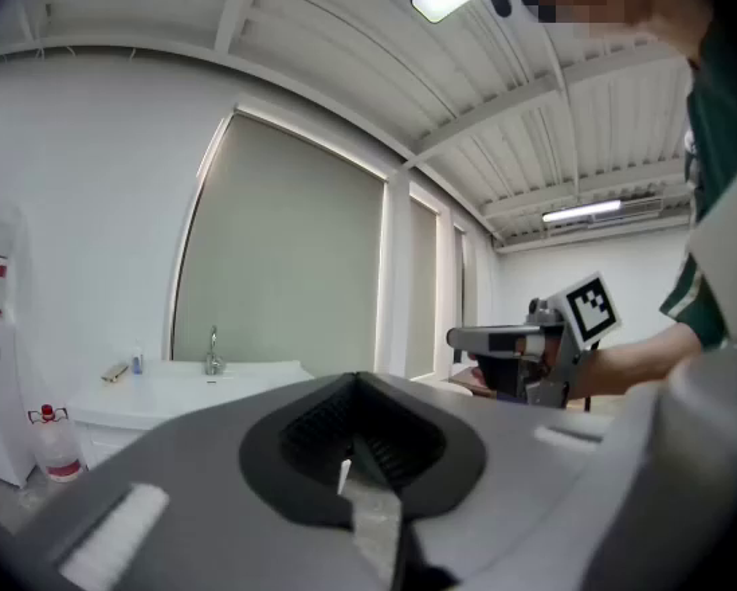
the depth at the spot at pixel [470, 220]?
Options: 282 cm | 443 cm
282 cm

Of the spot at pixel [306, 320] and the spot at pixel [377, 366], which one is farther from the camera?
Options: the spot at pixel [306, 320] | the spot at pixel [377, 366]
the spot at pixel [377, 366]

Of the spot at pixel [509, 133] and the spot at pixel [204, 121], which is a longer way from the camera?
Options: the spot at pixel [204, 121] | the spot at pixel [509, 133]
the spot at pixel [509, 133]

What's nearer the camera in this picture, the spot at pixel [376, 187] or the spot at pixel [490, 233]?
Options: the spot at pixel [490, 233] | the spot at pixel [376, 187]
the spot at pixel [376, 187]

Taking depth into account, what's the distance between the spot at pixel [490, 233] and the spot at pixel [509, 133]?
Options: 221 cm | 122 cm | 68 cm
221 cm

